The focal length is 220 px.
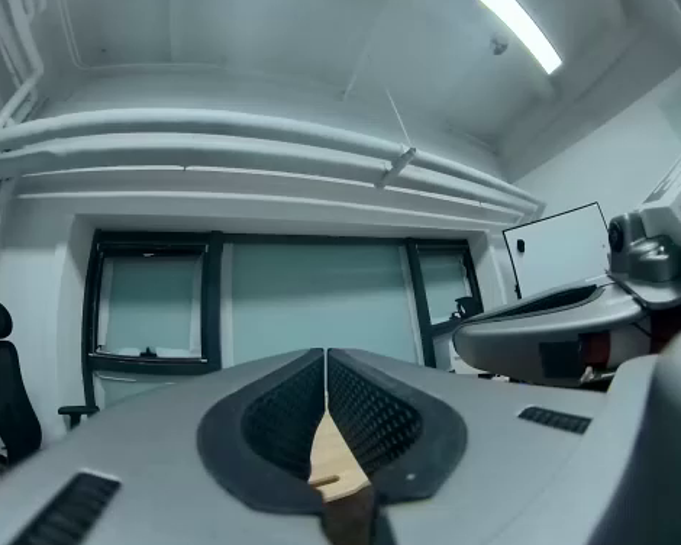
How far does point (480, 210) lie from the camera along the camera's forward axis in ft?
6.995

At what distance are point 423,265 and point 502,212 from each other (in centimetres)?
134.7

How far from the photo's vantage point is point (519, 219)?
2470 mm

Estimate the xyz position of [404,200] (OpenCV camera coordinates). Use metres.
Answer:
(0.535, -0.578, 1.689)

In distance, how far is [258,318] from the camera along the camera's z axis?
1.481 meters

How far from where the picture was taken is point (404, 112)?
2.054 m

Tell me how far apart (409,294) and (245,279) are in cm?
140.0

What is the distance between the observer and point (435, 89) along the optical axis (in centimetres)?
180.0

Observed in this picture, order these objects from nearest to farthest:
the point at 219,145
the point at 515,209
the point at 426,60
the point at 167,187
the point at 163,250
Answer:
the point at 219,145 → the point at 167,187 → the point at 163,250 → the point at 426,60 → the point at 515,209

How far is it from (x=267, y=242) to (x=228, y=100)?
1.205 metres

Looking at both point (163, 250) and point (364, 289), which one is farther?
point (364, 289)

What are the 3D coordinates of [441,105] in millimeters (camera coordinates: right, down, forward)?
(1239, -1942, 2017)

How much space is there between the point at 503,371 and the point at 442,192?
72.63 inches

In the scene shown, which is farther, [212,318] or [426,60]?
[426,60]

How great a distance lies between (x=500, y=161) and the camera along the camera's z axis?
267.2 cm

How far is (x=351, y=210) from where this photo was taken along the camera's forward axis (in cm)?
154.3

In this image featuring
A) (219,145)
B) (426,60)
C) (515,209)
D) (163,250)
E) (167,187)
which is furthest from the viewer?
(515,209)

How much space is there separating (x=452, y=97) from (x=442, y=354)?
2793mm

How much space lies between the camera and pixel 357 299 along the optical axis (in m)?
1.782

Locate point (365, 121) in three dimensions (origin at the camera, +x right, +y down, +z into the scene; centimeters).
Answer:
(25.8, -142.6, 176.3)

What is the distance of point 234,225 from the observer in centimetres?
133.2

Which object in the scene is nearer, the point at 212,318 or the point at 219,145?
the point at 219,145

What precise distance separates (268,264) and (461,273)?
2058 millimetres
